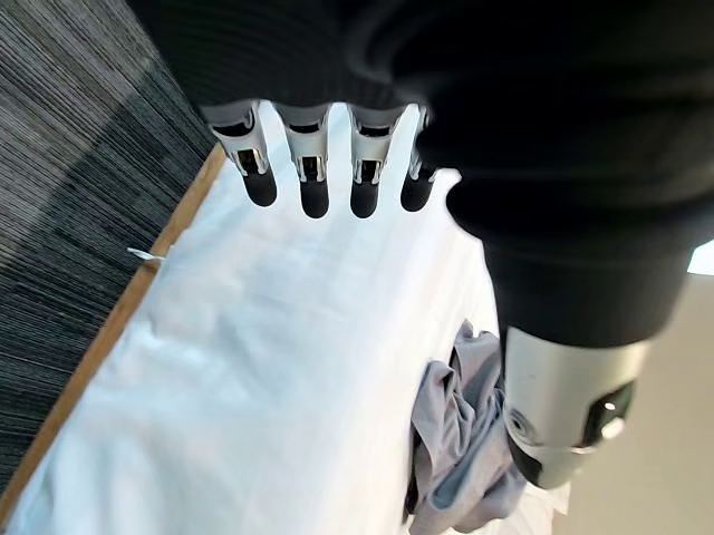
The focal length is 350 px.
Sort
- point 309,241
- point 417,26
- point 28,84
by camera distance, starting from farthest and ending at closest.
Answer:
point 28,84, point 309,241, point 417,26

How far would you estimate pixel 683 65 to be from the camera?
39 millimetres

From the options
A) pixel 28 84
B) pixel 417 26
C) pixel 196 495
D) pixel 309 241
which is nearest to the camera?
pixel 417 26

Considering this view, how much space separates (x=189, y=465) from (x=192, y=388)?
0.05 m

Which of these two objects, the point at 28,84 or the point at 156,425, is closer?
the point at 156,425

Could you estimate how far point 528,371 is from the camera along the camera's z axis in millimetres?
74

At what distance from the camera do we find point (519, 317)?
0.223 feet

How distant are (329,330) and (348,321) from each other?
0.056ft

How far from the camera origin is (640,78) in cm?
4.1

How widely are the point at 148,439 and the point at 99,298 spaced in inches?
20.98

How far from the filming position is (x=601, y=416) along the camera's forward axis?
0.07 metres

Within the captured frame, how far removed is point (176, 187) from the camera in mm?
694

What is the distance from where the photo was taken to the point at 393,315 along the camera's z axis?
0.29 m

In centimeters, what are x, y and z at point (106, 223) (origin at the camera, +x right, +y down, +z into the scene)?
(-45.4, -11.3, 61.7)

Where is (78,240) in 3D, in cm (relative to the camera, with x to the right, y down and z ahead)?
(-48.3, -8.0, 59.2)

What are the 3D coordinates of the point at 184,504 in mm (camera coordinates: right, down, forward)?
(-103, 125, 201)

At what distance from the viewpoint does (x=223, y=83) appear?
64 millimetres

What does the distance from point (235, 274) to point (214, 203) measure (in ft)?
0.33

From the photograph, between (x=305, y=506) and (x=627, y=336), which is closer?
(x=627, y=336)

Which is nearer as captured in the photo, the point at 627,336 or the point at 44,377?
the point at 627,336

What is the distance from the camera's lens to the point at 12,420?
55.7cm

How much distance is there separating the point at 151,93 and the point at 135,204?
0.20 metres

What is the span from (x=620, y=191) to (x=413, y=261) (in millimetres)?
277
